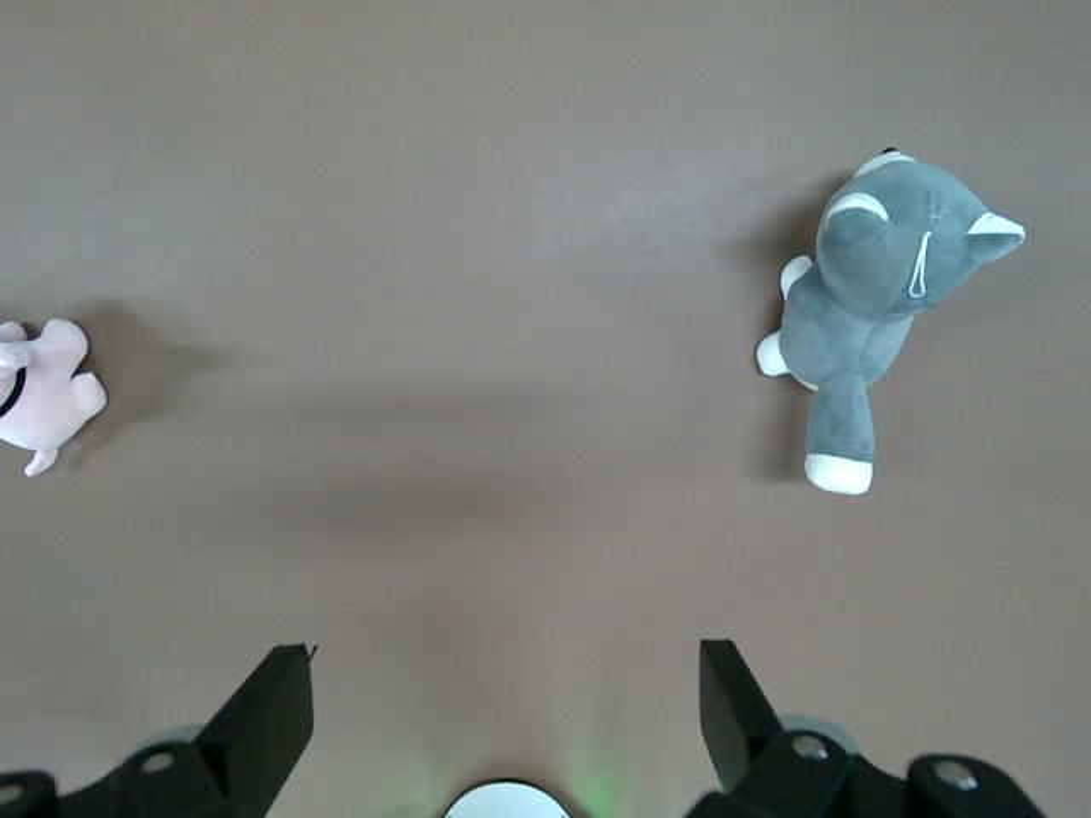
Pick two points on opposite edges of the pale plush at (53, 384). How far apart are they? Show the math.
Actual span ≈ 13.7 cm
Endpoints: (53, 319), (53, 462)
Apparent span = 462 - 319 = 143 px
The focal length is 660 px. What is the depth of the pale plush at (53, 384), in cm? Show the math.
Distance from the camera = focal length × actual span / apparent span = 660 × 13.7 / 143 = 63.2 cm
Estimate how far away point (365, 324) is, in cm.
62.5
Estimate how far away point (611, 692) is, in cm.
69.6
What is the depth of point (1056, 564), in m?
0.660
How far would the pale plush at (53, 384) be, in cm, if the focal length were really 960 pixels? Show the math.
Distance from the camera = focal length × actual span / apparent span = 960 × 13.7 / 143 = 92.0 cm
